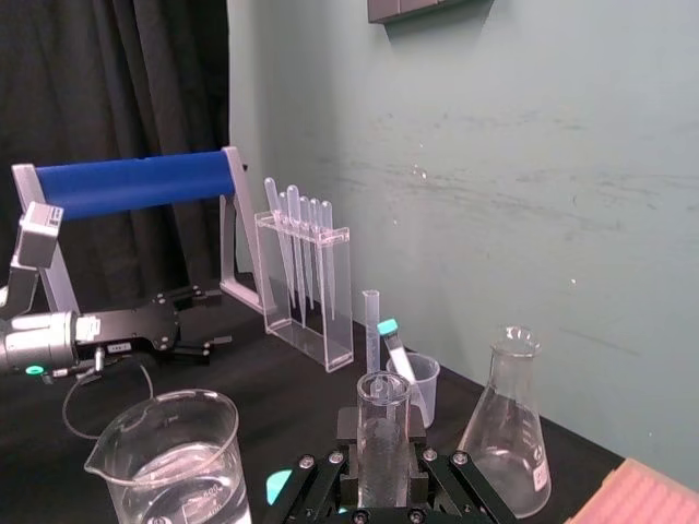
### Exceeds 8.8 cm in width: the blue padded bar at (x=93, y=188)? Format: JSON
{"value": false}

### How far would I have to move to get from the test tube at (x=377, y=455) to the blue padded bar at (x=93, y=188) in a straight line (cm)? Format: JSON
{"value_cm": 57.8}

### length the blue padded bar at (x=93, y=188) please
Give it in cm. Format: JSON
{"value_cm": 24.9}

### So how far away from us is the blue padded bar at (x=93, y=188) in this picture (cm)? Format: JSON
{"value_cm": 56.8}

### Guess how far the test tube at (x=377, y=455) is from the lens. Give it in cm. Format: JSON
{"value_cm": 14.4}

